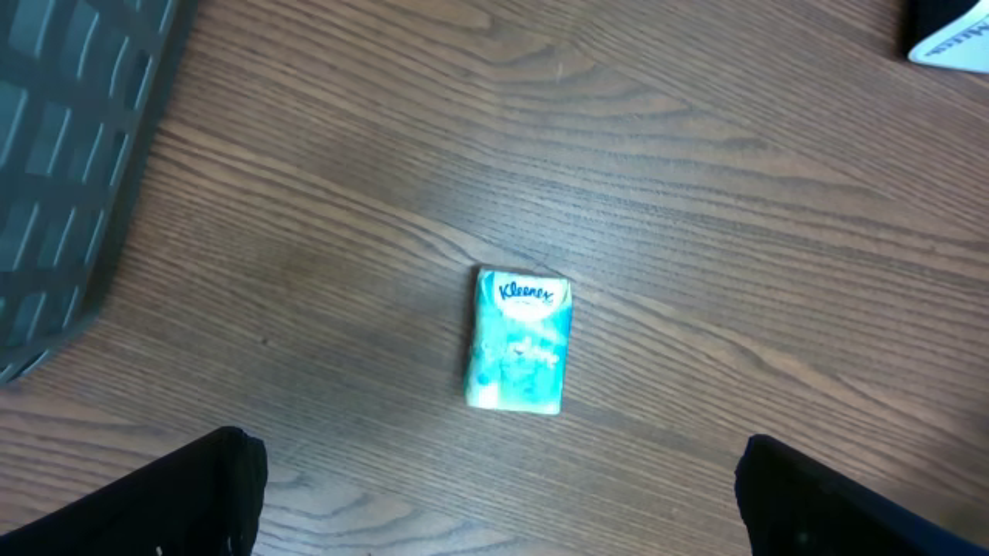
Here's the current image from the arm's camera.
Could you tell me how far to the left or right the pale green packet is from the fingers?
right by 1.1 centimetres
